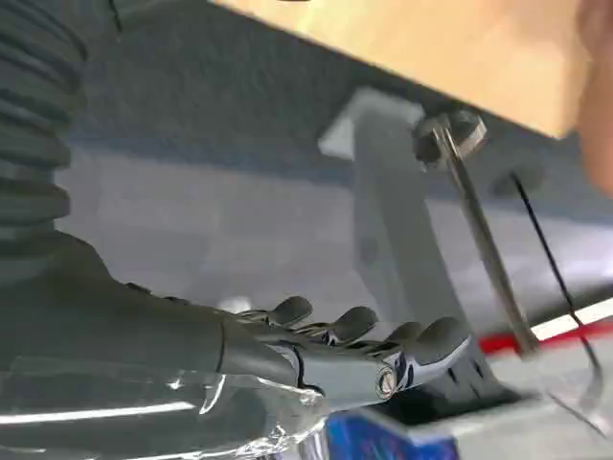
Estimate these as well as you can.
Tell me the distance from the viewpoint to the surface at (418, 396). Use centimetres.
Around 100.9 cm

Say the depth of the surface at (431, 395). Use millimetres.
Around 996 mm

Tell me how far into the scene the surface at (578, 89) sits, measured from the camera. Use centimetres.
Around 42.4 cm

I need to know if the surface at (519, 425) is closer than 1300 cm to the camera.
Yes

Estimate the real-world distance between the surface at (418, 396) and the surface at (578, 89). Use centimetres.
Around 81.6 cm

